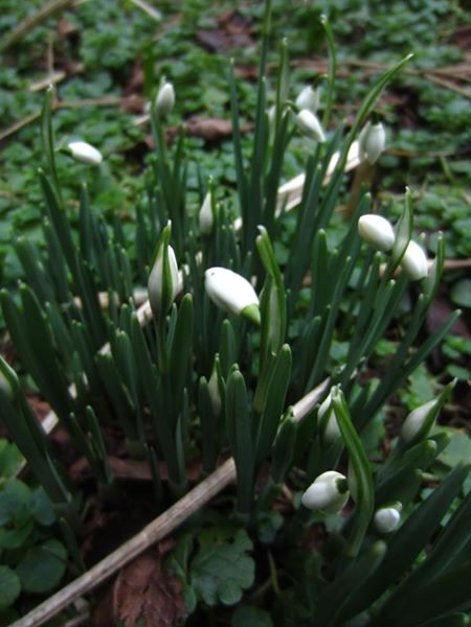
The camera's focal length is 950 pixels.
### Can you measure the white flower bud at pixel [159, 282] to the narrow strap-shaped leaf at pixel [358, 472]?
1. 8.5 cm
2. 17.2 cm
1. 8.5 cm

### Exceeds 0.99 cm in width: the round green leaf at pixel [43, 566]?
1. Yes
2. No
1. Yes

### Give your best guess for how wide the white flower bud at pixel [159, 282] is.
0.9 cm.

### What does the narrow strap-shaped leaf at pixel [358, 472] measure lengthwise?
1. 3.1 cm
2. 5.0 cm
2. 5.0 cm

### The white flower bud at pixel [159, 282] is how far from the camera?
1. 30.2 cm
2. 13.8 cm
3. 6.3 cm
1. 30.2 cm

### how long is the white flower bud at pixel [159, 282]
1. 3.6 cm
2. 2.2 cm
2. 2.2 cm

